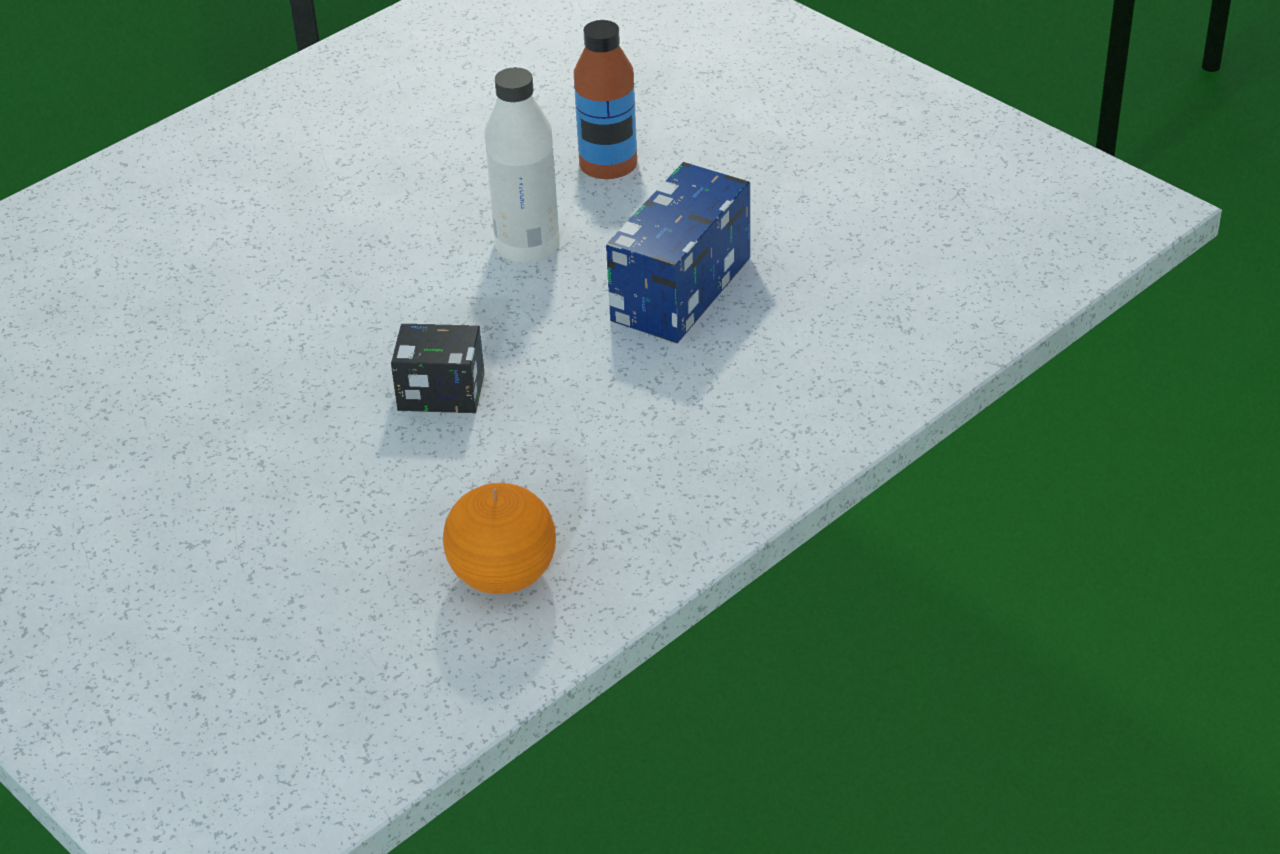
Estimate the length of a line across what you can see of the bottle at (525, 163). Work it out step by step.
Physical span ≈ 5.3 cm
Endpoints: (487, 167), (553, 161)
Apparent span = √((553 - 487)² + (167 - 161)²) = 66 px
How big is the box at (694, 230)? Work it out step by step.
Physical span ≈ 15.1 cm
Endpoints: (617, 322), (739, 178)
Apparent span = √((739 - 617)² + (322 - 178)²) = 189 px
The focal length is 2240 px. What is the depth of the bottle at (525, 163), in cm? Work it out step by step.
Distance from the camera = focal length · physical span / apparent span = 2240 · 5.3 / 66 = 179.9 cm
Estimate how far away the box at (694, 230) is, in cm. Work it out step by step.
Distance from the camera = focal length · physical span / apparent span = 2240 · 15.1 / 189 = 179.0 cm
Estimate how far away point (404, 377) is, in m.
1.678
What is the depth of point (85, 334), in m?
1.785
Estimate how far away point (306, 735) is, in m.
1.465
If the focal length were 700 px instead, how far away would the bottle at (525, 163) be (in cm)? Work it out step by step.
Distance from the camera = focal length · physical span / apparent span = 700 · 5.3 / 66 = 56.2 cm
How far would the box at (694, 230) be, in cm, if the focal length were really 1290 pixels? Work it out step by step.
Distance from the camera = focal length · physical span / apparent span = 1290 · 15.1 / 189 = 103.1 cm
